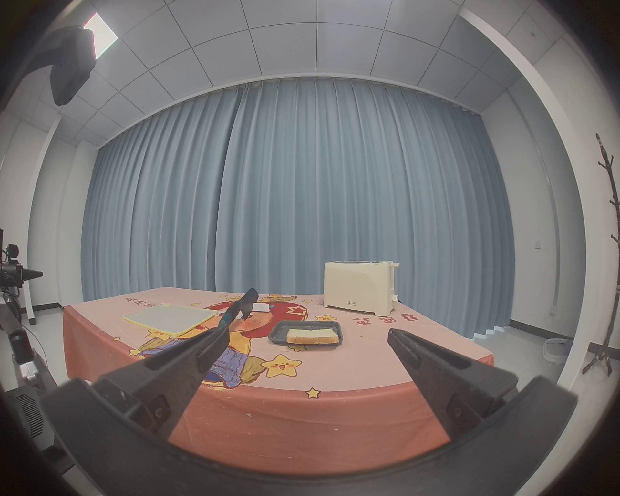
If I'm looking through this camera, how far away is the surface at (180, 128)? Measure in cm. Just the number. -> 135.2
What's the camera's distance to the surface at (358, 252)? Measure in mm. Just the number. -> 1280
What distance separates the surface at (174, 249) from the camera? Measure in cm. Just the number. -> 126.6
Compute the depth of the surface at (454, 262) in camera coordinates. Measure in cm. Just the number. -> 124.8
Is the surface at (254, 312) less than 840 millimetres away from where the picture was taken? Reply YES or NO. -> YES.
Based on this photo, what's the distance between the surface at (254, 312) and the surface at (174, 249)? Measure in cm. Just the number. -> 131.1
